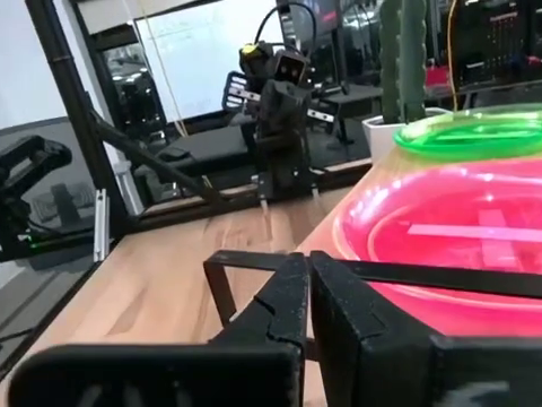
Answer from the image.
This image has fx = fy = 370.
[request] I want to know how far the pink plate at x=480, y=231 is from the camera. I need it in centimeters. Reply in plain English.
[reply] The pink plate at x=480, y=231 sits 18.7 centimeters from the camera.
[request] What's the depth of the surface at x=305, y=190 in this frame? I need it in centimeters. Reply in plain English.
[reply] Measured from the camera, the surface at x=305, y=190 is 76.1 centimeters away.
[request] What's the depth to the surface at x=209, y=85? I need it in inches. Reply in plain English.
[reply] The range from the camera to the surface at x=209, y=85 is 127.8 inches.
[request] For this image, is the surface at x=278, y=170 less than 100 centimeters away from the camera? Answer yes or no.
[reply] Yes.
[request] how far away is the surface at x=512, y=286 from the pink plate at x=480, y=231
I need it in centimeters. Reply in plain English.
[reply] The segment joining the pink plate at x=480, y=231 and the surface at x=512, y=286 has a length of 9.4 centimeters.
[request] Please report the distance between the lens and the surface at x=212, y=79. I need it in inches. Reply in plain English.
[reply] In this image, the depth of the surface at x=212, y=79 is roughly 127.0 inches.
